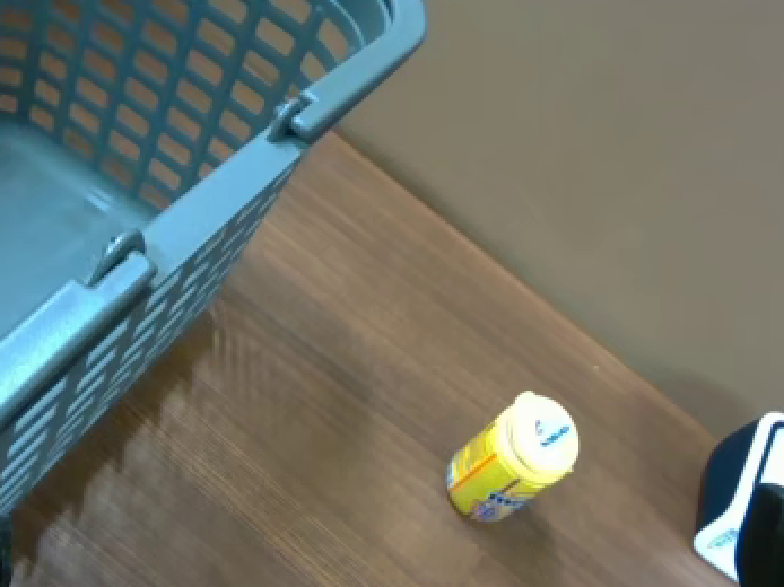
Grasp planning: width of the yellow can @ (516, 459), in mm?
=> 52 mm
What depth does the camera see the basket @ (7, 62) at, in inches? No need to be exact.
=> 20 in
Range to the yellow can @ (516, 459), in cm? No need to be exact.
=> 47 cm
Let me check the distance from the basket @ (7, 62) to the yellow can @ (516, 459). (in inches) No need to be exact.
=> 17 in
